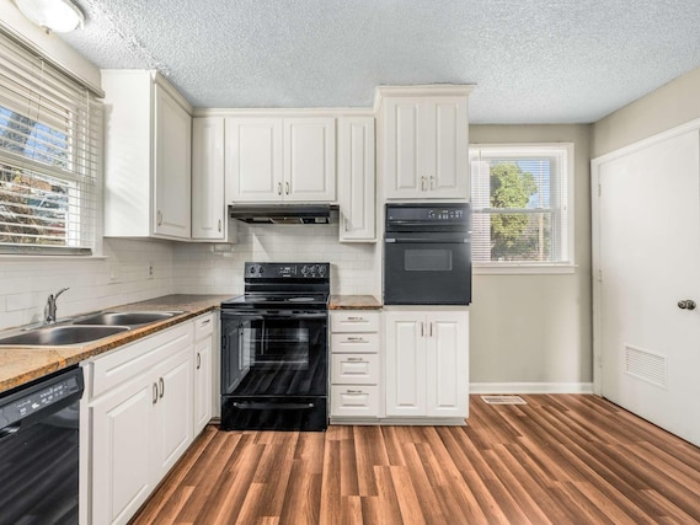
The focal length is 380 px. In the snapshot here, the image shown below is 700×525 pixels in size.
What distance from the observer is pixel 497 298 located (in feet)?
11.2

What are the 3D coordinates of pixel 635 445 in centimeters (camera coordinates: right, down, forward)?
(182, 117, 254)

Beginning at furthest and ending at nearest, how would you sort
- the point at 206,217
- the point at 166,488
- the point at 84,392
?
the point at 206,217 → the point at 166,488 → the point at 84,392

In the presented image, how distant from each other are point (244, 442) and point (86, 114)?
225 cm

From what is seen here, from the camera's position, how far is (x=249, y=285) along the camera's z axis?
10.7ft

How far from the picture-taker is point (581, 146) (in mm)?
3461

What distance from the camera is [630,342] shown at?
307 cm

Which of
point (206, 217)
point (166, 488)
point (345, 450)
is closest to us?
point (166, 488)

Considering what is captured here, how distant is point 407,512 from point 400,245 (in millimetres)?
1576

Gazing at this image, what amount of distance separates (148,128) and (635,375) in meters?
3.90

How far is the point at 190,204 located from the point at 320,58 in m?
1.48

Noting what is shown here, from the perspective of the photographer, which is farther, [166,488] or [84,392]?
[166,488]

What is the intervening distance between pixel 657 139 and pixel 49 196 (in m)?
3.85

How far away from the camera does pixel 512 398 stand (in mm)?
3306

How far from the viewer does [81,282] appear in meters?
2.15

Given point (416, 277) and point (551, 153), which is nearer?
point (416, 277)

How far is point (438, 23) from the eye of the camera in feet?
6.45

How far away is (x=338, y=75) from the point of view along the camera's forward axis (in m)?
2.49

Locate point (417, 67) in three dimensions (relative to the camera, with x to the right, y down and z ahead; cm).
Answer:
(42, -122, 243)

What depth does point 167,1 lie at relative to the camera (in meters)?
1.76

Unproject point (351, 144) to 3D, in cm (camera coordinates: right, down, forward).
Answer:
(1, -92, 301)

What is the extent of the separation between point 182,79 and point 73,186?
3.24ft

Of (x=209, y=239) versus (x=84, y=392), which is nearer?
(x=84, y=392)
